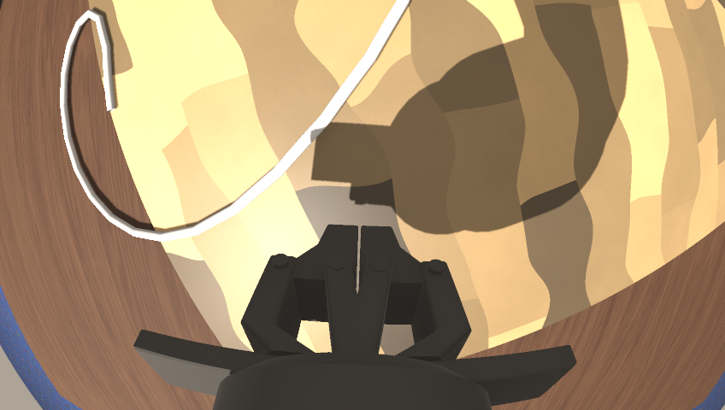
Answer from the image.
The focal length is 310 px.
If the jaws kept going straight ahead, would they pass within 0.6 inches of pixel (389,136)? Answer in JSON.

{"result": false}

In gripper-forward terms, how far away is pixel (389,136) from the tips (inches)? Answer in JSON.

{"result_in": 1.6}

Closer to the jaws, pixel (603,24) or is it pixel (678,240)? Answer in JSON.

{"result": "pixel (603,24)"}

